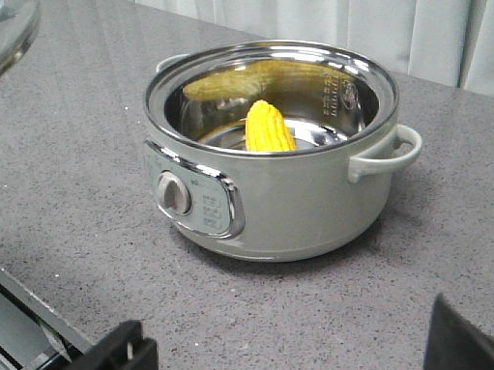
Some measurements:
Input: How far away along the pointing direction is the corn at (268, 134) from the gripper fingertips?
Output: ~14 in
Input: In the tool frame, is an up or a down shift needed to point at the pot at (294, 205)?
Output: down
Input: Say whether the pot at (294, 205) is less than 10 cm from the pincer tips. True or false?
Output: false
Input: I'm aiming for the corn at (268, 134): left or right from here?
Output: left
